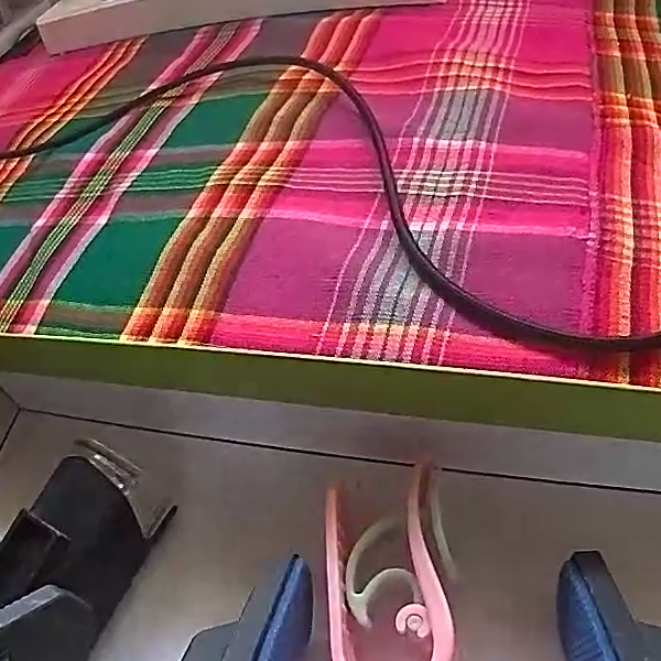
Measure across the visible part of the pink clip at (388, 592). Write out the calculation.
True size ≈ 2.0 cm
Endpoints: (328, 597), (443, 589)
Size in pixels = √((443 - 328)² + (597 - 589)²) = 115 px
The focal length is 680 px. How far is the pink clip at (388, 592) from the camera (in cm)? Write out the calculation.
Depth = focal length × true size / size in pixels = 680 × 2.0 / 115 = 11.8 cm
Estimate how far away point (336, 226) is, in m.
0.194
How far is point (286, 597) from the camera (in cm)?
10.8
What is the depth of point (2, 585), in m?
0.120
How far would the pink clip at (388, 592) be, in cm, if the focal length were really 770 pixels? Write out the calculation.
Depth = focal length × true size / size in pixels = 770 × 2.0 / 115 = 13.4 cm
